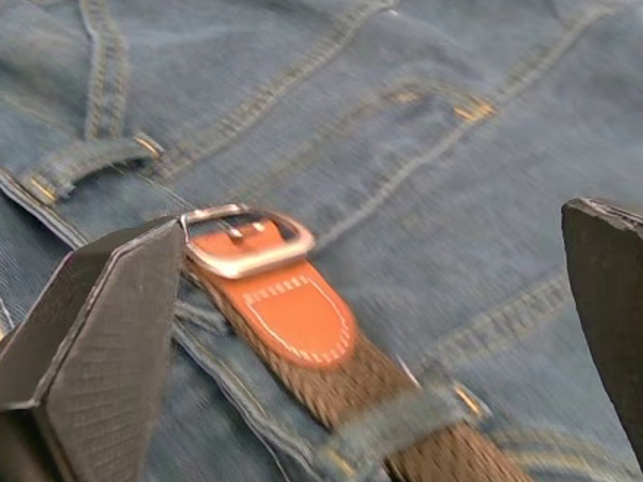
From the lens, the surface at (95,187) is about 21 centimetres away.
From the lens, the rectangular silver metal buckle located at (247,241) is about 19 centimetres away.
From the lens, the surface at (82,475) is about 7 centimetres away.
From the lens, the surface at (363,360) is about 17 centimetres away.
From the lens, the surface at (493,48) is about 28 centimetres away.
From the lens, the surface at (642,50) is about 29 centimetres away.
